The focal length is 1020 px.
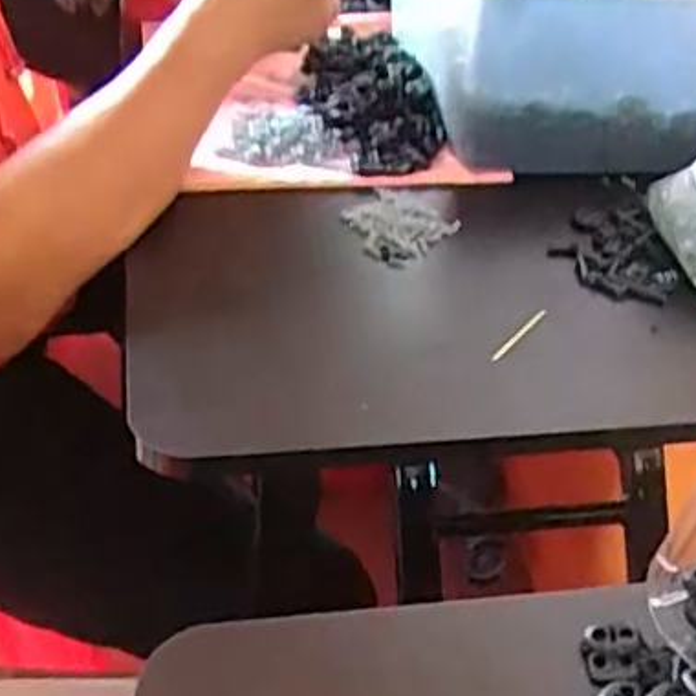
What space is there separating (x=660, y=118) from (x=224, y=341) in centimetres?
35.0

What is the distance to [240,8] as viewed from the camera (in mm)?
678

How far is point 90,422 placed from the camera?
0.84m

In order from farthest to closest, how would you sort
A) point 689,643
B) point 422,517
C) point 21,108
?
point 21,108 → point 422,517 → point 689,643

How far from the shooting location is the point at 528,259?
63.8 cm

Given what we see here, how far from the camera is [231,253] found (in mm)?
620

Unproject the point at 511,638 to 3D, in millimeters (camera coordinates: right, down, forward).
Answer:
(67, 118, 417)

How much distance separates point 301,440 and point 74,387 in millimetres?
402

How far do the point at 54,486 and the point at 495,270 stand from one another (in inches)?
17.66

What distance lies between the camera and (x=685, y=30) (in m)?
0.67

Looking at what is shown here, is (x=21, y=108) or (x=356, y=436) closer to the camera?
(x=356, y=436)

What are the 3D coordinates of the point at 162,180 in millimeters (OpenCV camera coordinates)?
(-113, -101, 618)

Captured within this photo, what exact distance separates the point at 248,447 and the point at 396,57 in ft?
1.36

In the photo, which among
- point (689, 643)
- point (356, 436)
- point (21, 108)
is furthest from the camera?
point (21, 108)

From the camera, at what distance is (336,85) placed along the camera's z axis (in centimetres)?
77.5

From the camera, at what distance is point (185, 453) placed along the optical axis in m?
0.49

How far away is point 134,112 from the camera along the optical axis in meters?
0.58

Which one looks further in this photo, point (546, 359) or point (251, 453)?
point (546, 359)

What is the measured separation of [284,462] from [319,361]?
6.4 cm

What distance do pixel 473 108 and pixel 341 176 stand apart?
0.10m

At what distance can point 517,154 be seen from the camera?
69.7 cm

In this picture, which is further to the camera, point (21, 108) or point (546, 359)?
point (21, 108)

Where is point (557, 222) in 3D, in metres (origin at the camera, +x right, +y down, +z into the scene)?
(0.138, -0.083, 0.674)
